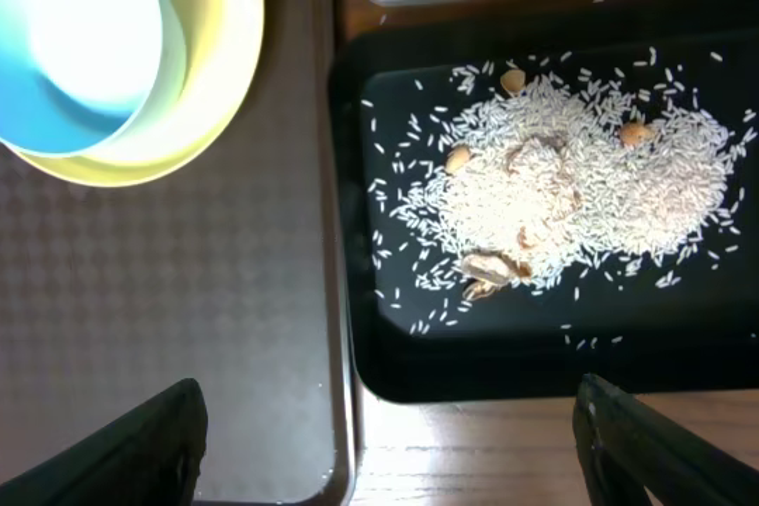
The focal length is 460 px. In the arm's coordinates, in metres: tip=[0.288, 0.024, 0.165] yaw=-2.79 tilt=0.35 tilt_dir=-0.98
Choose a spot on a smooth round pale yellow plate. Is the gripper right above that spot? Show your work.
Smooth round pale yellow plate: pixel (221, 21)
Spot straight below the gripper: (408, 284)
Gap right in the image ≈ -0.105 m
Gap up in the image ≈ 0.147 m
Image right, in the arm's axes = (cos(yaw), sin(yaw)) = (cos(-2.79), sin(-2.79)) = (-0.939, -0.344)
Image up, in the arm's axes = (-sin(yaw), cos(yaw)) = (0.344, -0.939)
Move = gap right × image right + gap up × image up = -0.105 × (-0.939, -0.344) + 0.147 × (0.344, -0.939) = (0.149, -0.102) m
New position = tip + move = (0.288, 0.024) + (0.149, -0.102) = (0.437, -0.078) m
Length of the move = √(0.149² + (-0.102)²) = 0.181 m
Lined up (within 0.02 m)? 0.181 ≥ 0.02, so no
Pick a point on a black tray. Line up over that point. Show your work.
Black tray: pixel (730, 331)
Spot straight below the gripper: (408, 284)
Gap right in the image ≈ 0.181 m
Gap up in the image ≈ -0.024 m
Image right, in the arm's axes = (cos(yaw), sin(yaw)) = (cos(-2.79), sin(-2.79)) = (-0.939, -0.344)
Image up, in the arm's axes = (-sin(yaw), cos(yaw)) = (0.344, -0.939)
Move = gap right × image right + gap up × image up = 0.181 × (-0.939, -0.344) + (-0.024) × (0.344, -0.939) = (-0.178, -0.040) m
New position = tip + move = (0.288, 0.024) + (-0.178, -0.040) = (0.110, -0.016) m
Length of the move = √((-0.178)² + (-0.040)²) = 0.182 m
Lined up to begin with (within 0.02 m)? 0.182 ≥ 0.02, so no
